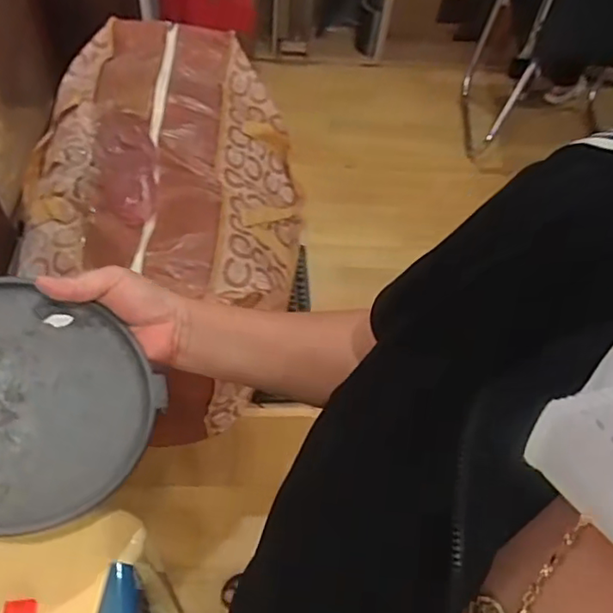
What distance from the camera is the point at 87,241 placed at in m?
0.91

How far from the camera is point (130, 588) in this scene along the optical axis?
1.384 feet

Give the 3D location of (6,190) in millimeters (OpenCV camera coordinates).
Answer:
(-1025, -394, 1982)

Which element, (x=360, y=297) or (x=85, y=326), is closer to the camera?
(x=85, y=326)

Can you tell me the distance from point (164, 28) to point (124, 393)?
101.4cm

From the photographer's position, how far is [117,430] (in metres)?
0.40

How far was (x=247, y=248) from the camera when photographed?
0.96m

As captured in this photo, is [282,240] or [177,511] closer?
[282,240]

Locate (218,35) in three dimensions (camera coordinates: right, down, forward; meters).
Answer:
(-0.176, -0.530, 1.202)

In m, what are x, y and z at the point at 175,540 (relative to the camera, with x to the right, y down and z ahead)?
(-0.306, 0.547, 1.305)

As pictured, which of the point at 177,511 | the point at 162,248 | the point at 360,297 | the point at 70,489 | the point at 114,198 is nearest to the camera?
the point at 70,489

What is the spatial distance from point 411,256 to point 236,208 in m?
1.10

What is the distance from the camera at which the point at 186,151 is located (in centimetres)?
107.7

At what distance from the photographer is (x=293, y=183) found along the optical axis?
123.1 centimetres

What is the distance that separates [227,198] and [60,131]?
335 mm

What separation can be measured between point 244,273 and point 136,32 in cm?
61.6

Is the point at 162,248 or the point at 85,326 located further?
the point at 162,248

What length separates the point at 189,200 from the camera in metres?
1.00

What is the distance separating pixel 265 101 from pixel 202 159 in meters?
0.26

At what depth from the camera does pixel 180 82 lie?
1171 millimetres

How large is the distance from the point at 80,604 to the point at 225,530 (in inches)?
39.85

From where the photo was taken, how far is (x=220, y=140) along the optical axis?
3.714ft

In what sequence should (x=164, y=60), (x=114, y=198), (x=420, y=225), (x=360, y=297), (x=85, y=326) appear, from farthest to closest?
(x=420, y=225) → (x=360, y=297) → (x=164, y=60) → (x=114, y=198) → (x=85, y=326)
